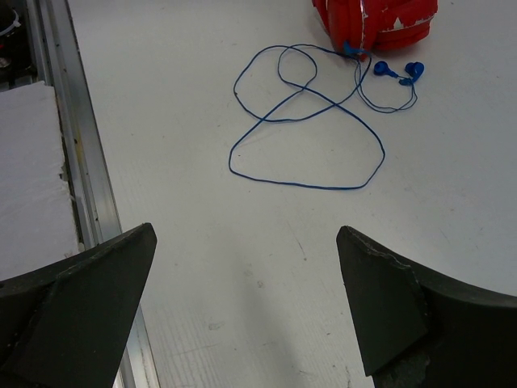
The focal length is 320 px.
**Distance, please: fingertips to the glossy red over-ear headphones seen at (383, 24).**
About 0.353 m straight-line.

